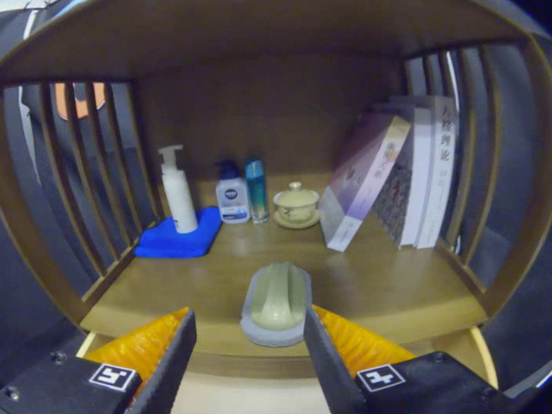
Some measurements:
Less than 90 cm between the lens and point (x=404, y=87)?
yes
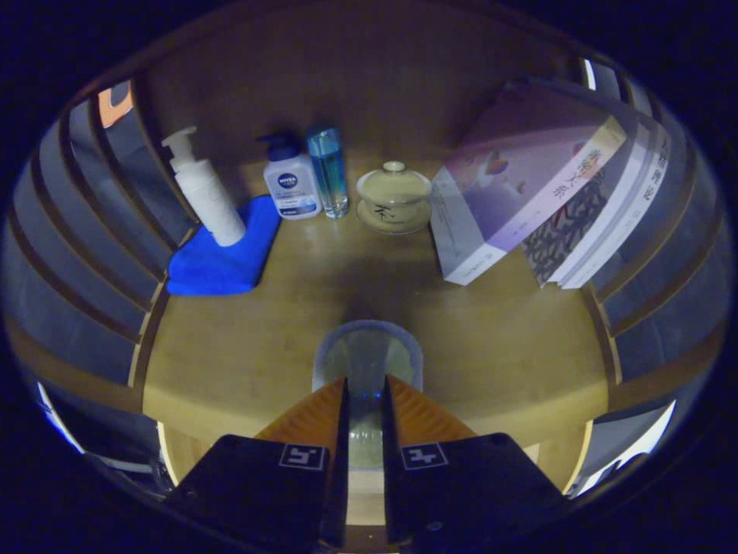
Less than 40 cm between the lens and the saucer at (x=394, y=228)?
yes
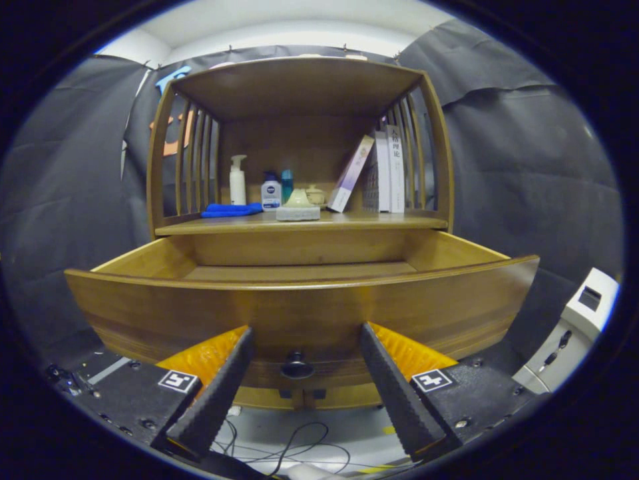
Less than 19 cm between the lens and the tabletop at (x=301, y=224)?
no
